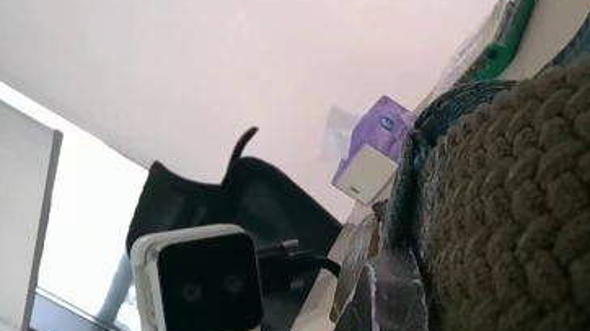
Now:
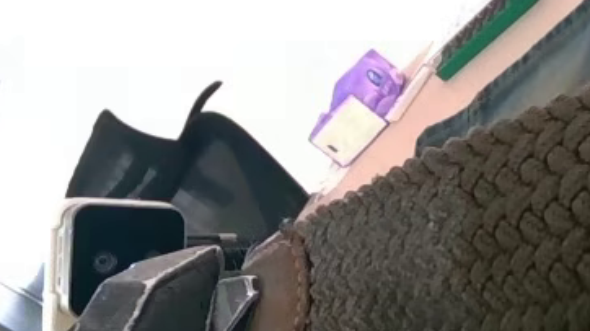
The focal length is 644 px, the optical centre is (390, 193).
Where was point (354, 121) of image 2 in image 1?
[371, 165]
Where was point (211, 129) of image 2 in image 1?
[250, 172]
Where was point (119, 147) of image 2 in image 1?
[170, 195]
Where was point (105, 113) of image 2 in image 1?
[155, 164]
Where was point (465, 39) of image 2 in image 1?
[456, 94]
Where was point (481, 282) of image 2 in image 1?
moved
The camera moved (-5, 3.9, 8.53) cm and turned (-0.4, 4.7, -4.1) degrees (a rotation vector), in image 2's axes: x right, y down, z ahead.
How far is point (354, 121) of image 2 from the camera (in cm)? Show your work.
Same point in image 1: (371, 165)
Lens distortion: small
Without the rotation = (371, 165) rotated by (0.4, -4.7, 4.1) degrees = (320, 157)
Shift in y = 157 − 121 = 36 px
Pixels from centre = 157 − 193 = -36 px
Depth = (focal length × move down − pixels from centre × move ahead) / shift = (644 × 3.9 − (-36) × 8.53) / 36 = (2511.6 − (-307.08)) / 36 = 2818.68 / 36 = 78.3 cm
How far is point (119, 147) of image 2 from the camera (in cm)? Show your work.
Same point in image 1: (170, 195)
Lens distortion: small
Without the rotation = (170, 195) rotated by (0.4, -4.7, 4.1) degrees = (110, 172)
Shift in y = 172 − 147 = 25 px
Pixels from centre = 172 − 193 = -21 px
Depth = (focal length × move down − pixels from centre × move ahead) / shift = (644 × 3.9 − (-21) × 8.53) / 25 = (2511.6 − (-179.13)) / 25 = 2690.73 / 25 = 107.6 cm
